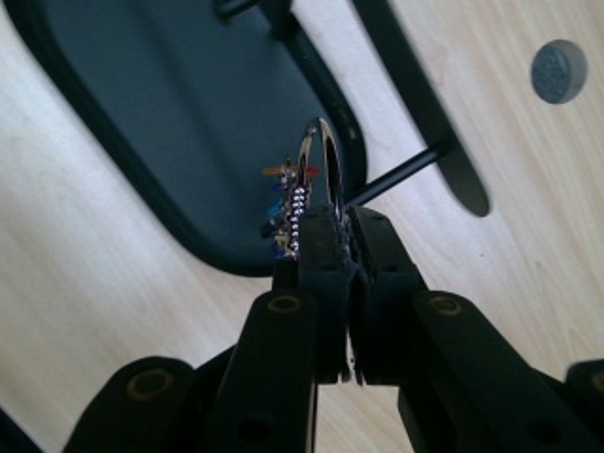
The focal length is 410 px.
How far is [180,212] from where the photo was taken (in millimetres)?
308

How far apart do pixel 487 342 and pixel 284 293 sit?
36mm

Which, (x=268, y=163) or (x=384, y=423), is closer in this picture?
(x=268, y=163)

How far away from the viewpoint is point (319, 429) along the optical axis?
14.01 inches

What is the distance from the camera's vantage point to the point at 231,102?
0.977 ft

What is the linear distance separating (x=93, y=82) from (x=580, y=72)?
0.373m

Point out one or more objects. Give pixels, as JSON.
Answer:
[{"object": "coloured tags", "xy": [285, 210]}]

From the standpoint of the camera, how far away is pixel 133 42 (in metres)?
0.285

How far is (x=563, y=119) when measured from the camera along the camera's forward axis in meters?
0.330

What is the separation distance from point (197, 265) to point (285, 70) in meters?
0.161

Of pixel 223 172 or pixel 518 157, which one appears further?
pixel 518 157

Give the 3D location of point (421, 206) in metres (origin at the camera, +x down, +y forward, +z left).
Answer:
(-0.016, 0.331, -0.097)

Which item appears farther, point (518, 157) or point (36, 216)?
point (518, 157)

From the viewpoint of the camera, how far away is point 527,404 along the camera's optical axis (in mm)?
50

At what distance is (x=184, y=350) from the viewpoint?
0.329 meters

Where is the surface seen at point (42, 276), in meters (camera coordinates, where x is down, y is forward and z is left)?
(0.038, 0.309, 0.195)

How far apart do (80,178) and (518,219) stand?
1.139 feet

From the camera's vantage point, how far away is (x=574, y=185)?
341 millimetres
